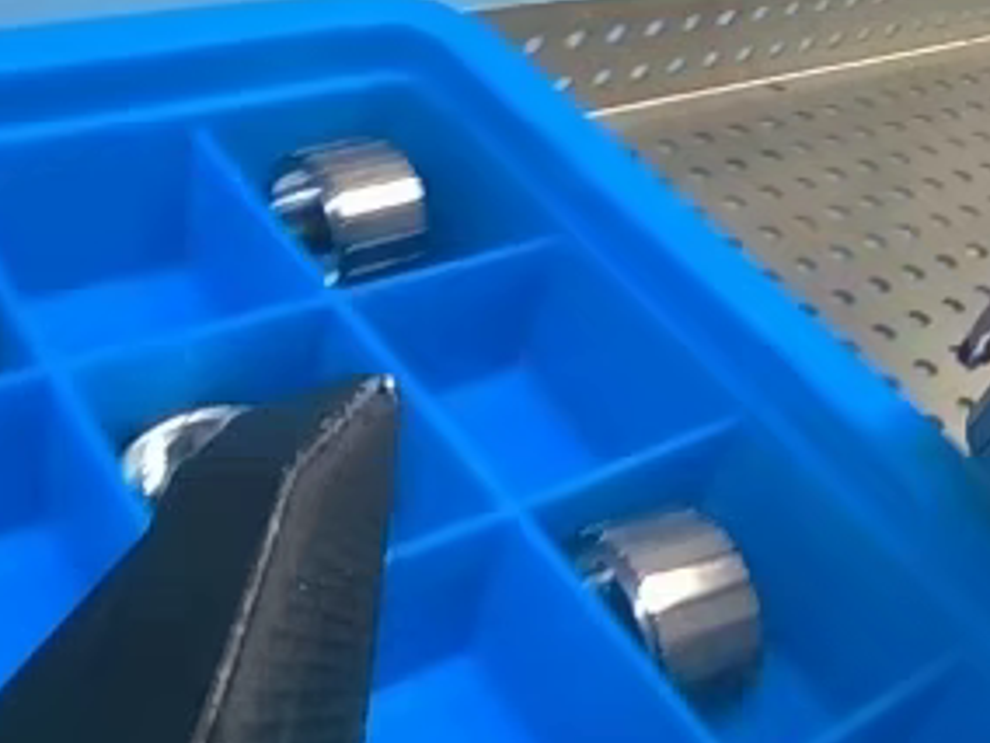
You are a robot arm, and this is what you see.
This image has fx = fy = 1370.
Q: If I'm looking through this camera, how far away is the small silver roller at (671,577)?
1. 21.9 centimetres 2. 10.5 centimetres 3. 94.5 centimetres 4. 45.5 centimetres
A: 1.
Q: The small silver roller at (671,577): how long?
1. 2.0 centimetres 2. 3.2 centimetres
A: 2.
